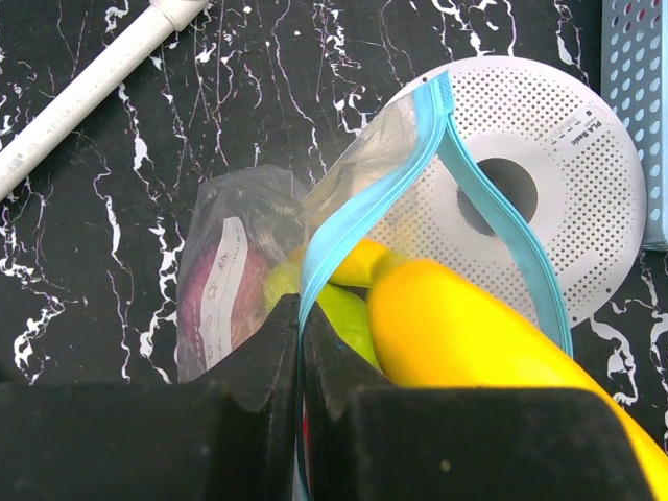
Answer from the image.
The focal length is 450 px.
Estimate the camera's range to pixel [17, 259]. Measure in m. 0.364
Find the distance between pixel [194, 225] and the camera. Measure in m. 0.369
whether pixel [440, 234] is farther from the viewer than pixel [351, 122]
Yes or no? No
Give the depth of pixel [114, 153] relative to the camera. Measure in m. 0.373
